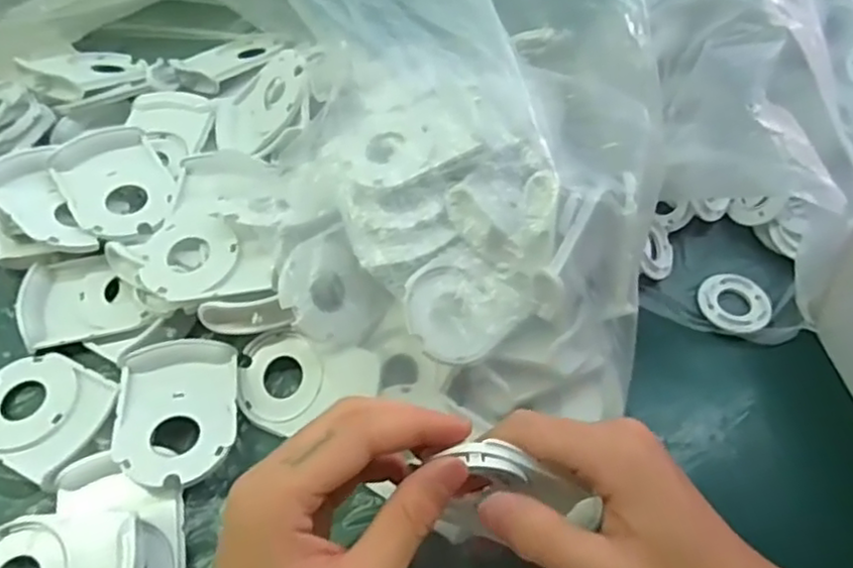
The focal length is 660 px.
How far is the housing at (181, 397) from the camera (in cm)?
34.7
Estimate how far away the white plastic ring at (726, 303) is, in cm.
41.8
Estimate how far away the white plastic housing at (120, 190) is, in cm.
40.5
